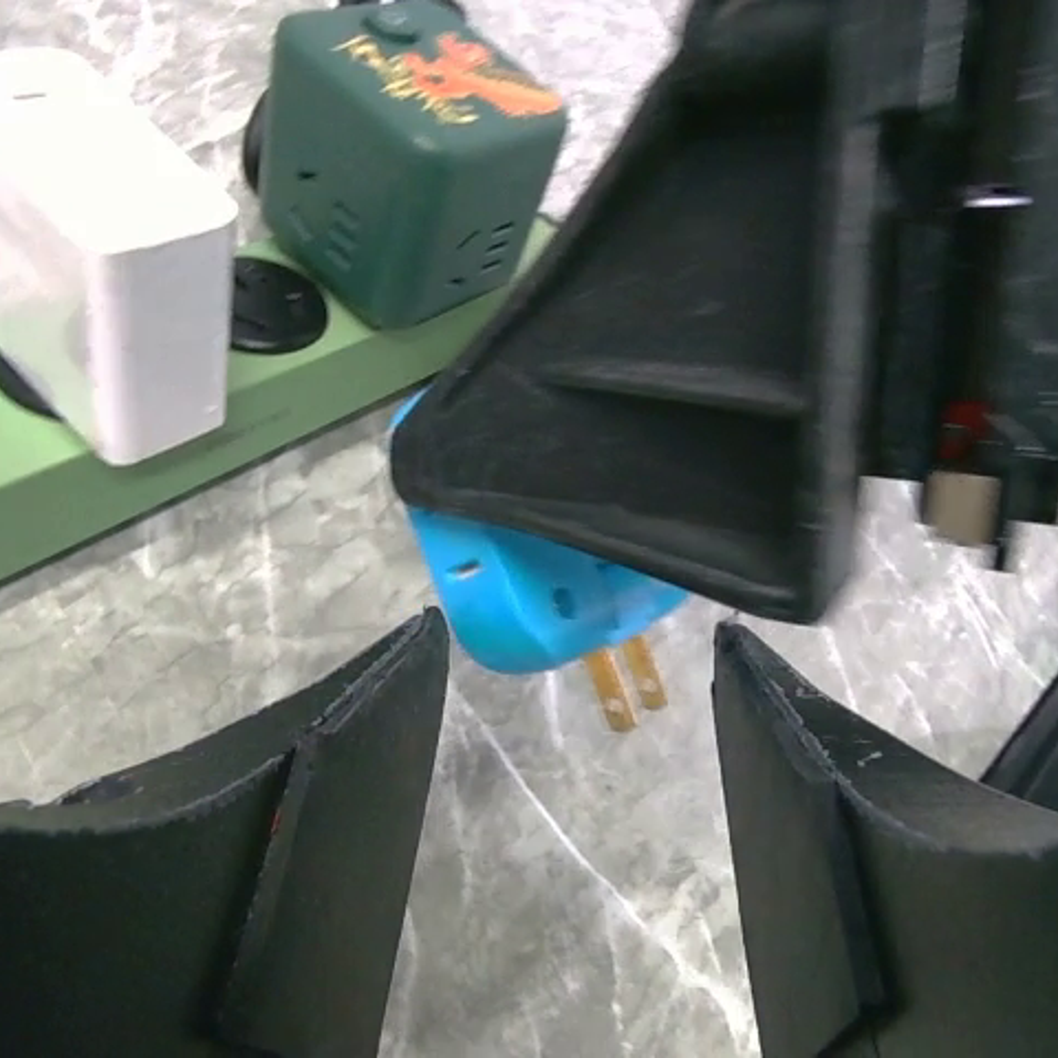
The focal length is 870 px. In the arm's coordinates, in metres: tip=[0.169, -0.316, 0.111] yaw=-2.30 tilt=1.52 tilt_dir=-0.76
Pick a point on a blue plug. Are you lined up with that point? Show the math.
Blue plug: pixel (530, 605)
Where the gripper would land if lowered vertically: (577, 637)
Error right in the image: about -0.011 m
Error up in the image: about 0.002 m
Image right, in the arm's axes = (cos(yaw), sin(yaw)) = (cos(-2.30), sin(-2.30)) = (-0.666, -0.746)
Image up, in the arm's axes = (-sin(yaw), cos(yaw)) = (0.746, -0.666)
Move = error right * image right + error up * image up = -0.011 * (-0.666, -0.746) + 0.002 * (0.746, -0.666) = (0.009, 0.007) m
Goal = tip + move = (0.169, -0.316) + (0.009, 0.007) = (0.178, -0.309) m
Length of the move = sqrt(0.009^2 + 0.007^2) = 0.011 m
Lined up (within 0.02 m)? 0.011 < 0.02, so yes
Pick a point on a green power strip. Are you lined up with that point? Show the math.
Green power strip: pixel (34, 497)
Where the gripper would land if lowered vertically: (577, 637)
Error right in the image: about -0.094 m
Error up in the image: about 0.036 m
Image right, in the arm's axes = (cos(yaw), sin(yaw)) = (cos(-2.30), sin(-2.30)) = (-0.666, -0.746)
Image up, in the arm's axes = (-sin(yaw), cos(yaw)) = (0.746, -0.666)
Move = error right * image right + error up * image up = -0.094 * (-0.666, -0.746) + 0.036 * (0.746, -0.666) = (0.089, 0.046) m
Goal = tip + move = (0.169, -0.316) + (0.089, 0.046) = (0.258, -0.270) m
Length of the move = sqrt(0.089^2 + 0.046^2) = 0.100 m
Lined up (within 0.02 m)? 0.100 >= 0.02, so no
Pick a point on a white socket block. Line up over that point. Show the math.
White socket block: pixel (89, 230)
Where the gripper would land if lowered vertically: (577, 637)
Error right in the image: about -0.094 m
Error up in the image: about 0.048 m
Image right, in the arm's axes = (cos(yaw), sin(yaw)) = (cos(-2.30), sin(-2.30)) = (-0.666, -0.746)
Image up, in the arm's axes = (-sin(yaw), cos(yaw)) = (0.746, -0.666)
Move = error right * image right + error up * image up = -0.094 * (-0.666, -0.746) + 0.048 * (0.746, -0.666) = (0.098, 0.038) m
Goal = tip + move = (0.169, -0.316) + (0.098, 0.038) = (0.267, -0.278) m
Length of the move = sqrt(0.098^2 + 0.038^2) = 0.105 m
Already lined up (within 0.02 m)? 0.105 >= 0.02, so no
